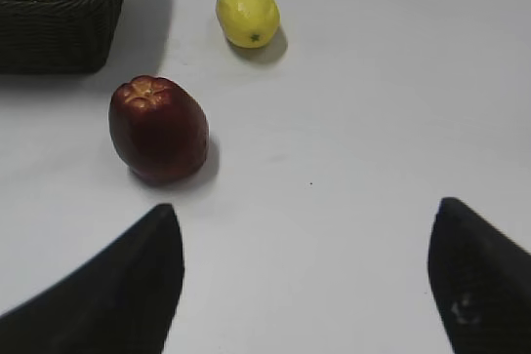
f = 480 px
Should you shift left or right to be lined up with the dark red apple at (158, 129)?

left

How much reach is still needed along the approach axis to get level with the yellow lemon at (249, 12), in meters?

about 0.35 meters

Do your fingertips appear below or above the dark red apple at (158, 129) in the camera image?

below

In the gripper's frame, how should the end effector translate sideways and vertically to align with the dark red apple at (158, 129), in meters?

0.10 meters to the left, 0.06 meters down

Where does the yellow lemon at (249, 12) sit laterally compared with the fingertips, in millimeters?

49 millimeters to the left

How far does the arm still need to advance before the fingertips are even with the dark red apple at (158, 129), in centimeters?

about 22 centimeters

